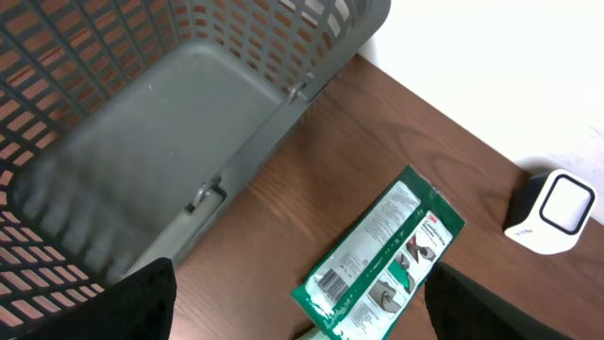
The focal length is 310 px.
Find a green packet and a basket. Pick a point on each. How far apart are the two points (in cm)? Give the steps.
Green packet: at (355, 293), depth ≈ 42.4 cm
Basket: at (158, 89), depth ≈ 48.6 cm
Difference across the image ≈ 42.7 cm
Depth difference = 48.6 - 42.4 = 6.2 cm
Straight-line distance = sqrt(difference across the image^2 + depth difference^2) = sqrt(42.7^2 + 6.2^2) = 43.1 cm
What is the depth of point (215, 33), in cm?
48.9
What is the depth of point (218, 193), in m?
0.194
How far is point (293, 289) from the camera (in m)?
0.441
